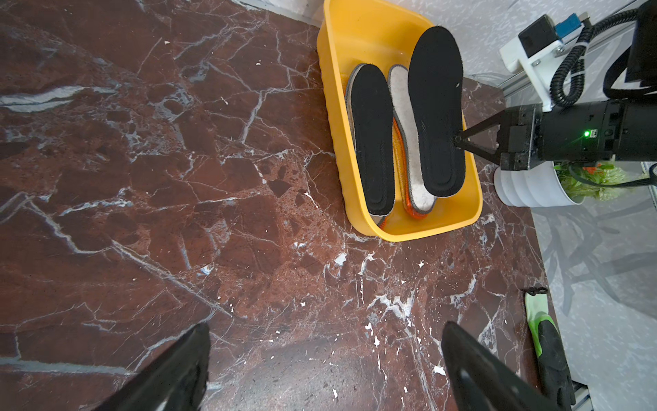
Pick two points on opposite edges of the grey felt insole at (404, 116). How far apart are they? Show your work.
Real span ≈ 25.7 cm
Edge pixels: (393, 65), (426, 212)
Span in the image = √((426 - 393)² + (212 - 65)²) = 151 px
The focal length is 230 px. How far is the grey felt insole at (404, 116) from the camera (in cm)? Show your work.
Depth = focal length × real span / span in the image = 230 × 25.7 / 151 = 39.1 cm
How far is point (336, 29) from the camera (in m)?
0.387
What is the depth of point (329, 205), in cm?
34.3
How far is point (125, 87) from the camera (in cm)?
26.0
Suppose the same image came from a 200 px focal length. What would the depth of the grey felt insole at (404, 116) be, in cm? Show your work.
Depth = focal length × real span / span in the image = 200 × 25.7 / 151 = 34.0 cm
